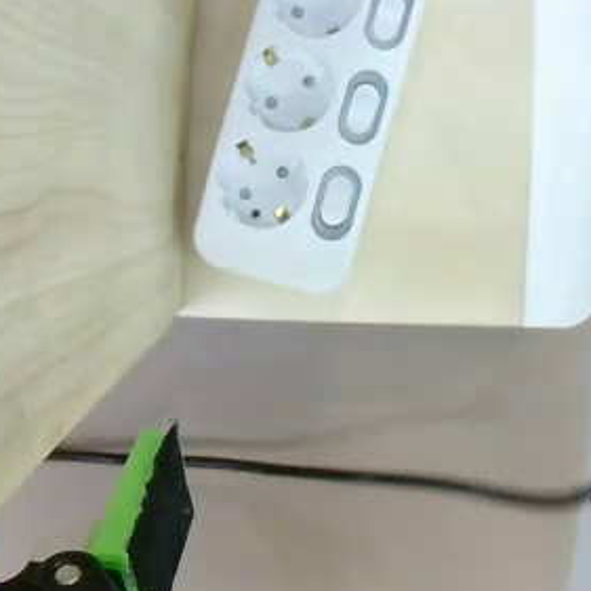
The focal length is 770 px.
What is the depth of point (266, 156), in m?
0.32
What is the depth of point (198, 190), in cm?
35.3
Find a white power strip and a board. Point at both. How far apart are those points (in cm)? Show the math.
White power strip: pixel (310, 93), depth ~ 31.6 cm
Board: pixel (470, 112), depth ~ 36.1 cm
Gap across the image ~ 7.3 cm
Depth gap = 36.1 - 31.6 = 4.5 cm
Total distance = sqrt(gap across the image**2 + depth gap**2) = sqrt(7.3**2 + 4.5**2) = 8.6 cm
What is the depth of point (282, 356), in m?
0.42
